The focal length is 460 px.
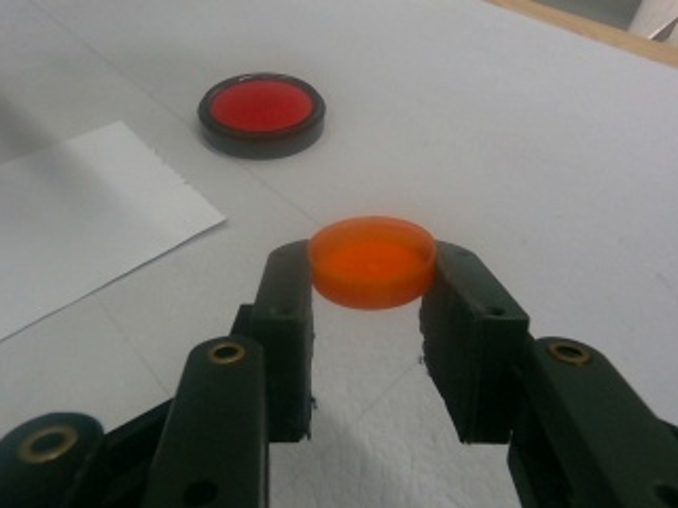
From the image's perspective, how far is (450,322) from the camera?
0.083 metres

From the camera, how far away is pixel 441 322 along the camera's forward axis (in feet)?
0.289

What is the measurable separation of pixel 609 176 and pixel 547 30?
0.185 metres

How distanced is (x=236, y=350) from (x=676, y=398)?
0.531 ft

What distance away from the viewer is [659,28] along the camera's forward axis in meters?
1.667

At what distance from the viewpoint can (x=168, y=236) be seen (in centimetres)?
19.7

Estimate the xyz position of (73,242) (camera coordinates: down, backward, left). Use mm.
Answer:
(-5, -192, 113)

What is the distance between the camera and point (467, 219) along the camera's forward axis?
214mm

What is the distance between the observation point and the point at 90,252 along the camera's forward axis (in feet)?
0.620

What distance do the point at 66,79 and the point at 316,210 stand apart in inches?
7.75

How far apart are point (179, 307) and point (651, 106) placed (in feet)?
0.992

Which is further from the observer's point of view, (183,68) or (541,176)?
(183,68)

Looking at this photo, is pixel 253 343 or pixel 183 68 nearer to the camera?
pixel 253 343

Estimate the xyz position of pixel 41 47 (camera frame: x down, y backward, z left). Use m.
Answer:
(-0.142, -0.309, 0.205)

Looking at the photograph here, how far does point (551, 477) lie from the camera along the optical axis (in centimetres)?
6.0

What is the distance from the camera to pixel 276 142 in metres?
0.230

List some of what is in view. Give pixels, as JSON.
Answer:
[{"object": "orange cap", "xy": [371, 259]}]

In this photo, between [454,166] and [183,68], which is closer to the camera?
[454,166]
